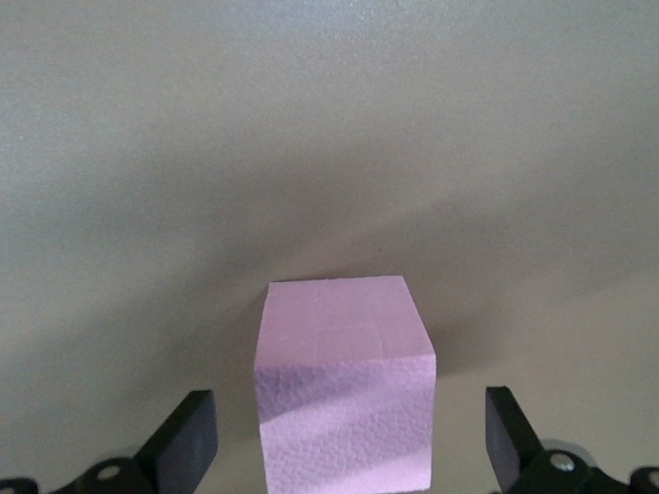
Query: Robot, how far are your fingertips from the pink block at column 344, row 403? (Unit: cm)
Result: 1.7 cm away.
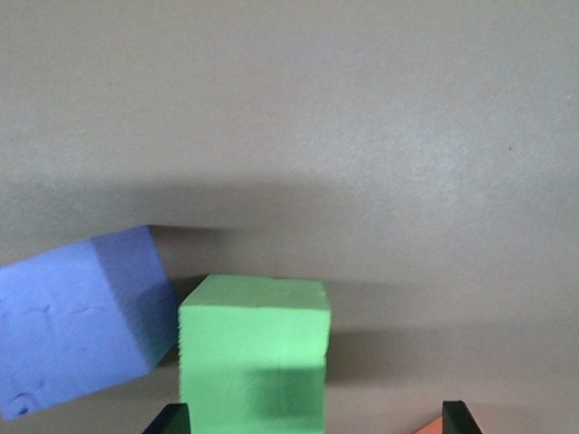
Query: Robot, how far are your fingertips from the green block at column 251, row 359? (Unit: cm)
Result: 3.3 cm away.
